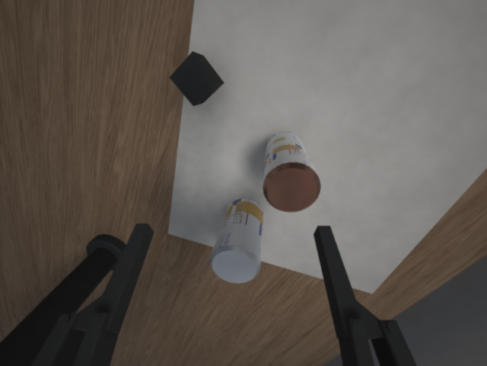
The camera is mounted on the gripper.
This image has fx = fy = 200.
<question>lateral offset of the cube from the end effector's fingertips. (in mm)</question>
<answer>Left 53mm</answer>
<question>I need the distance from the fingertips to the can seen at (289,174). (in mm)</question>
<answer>79mm</answer>
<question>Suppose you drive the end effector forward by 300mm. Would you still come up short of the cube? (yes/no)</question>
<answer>No</answer>
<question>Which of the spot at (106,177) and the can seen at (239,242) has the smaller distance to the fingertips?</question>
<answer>The can seen at (239,242)</answer>
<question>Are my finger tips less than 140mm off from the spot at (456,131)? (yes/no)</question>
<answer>No</answer>
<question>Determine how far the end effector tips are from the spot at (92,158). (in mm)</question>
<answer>354mm</answer>
